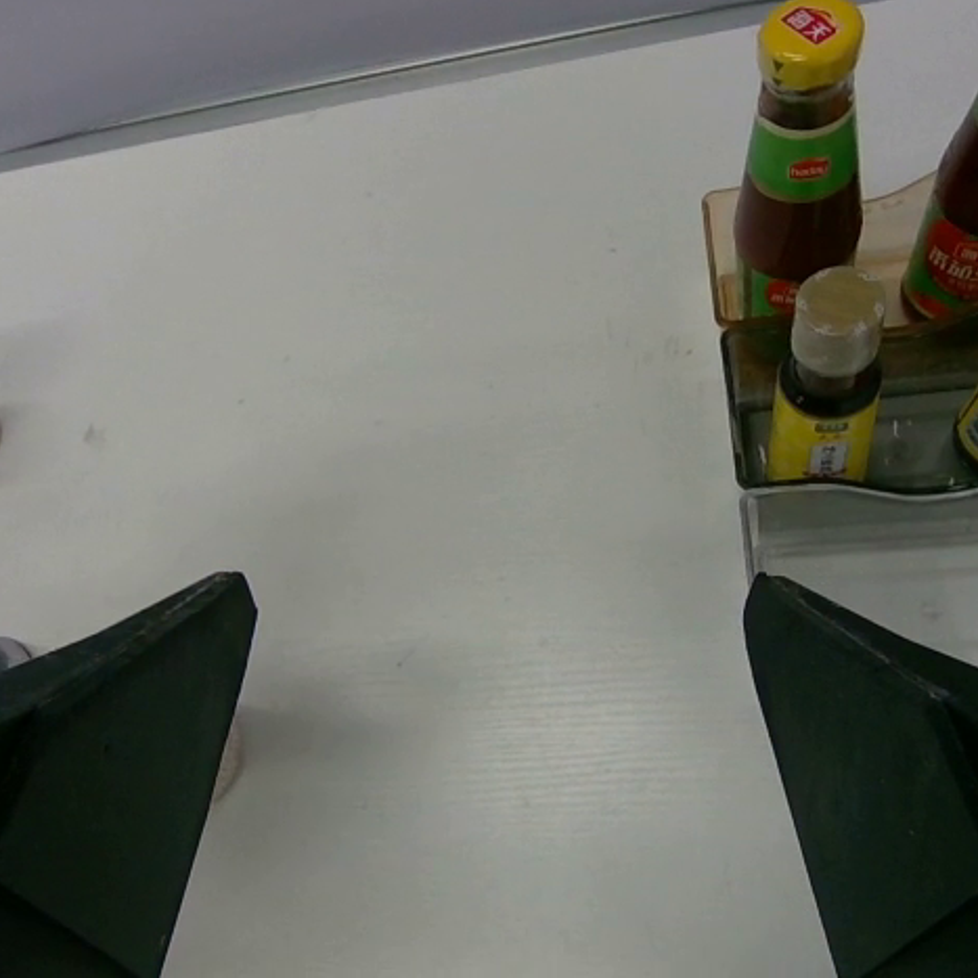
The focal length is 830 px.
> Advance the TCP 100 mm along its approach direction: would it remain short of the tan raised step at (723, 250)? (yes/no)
Yes.
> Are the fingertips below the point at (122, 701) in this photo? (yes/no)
No.
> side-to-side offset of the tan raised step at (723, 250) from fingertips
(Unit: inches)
My estimate is 4.2 in right.
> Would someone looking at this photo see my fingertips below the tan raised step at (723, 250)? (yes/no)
Yes.
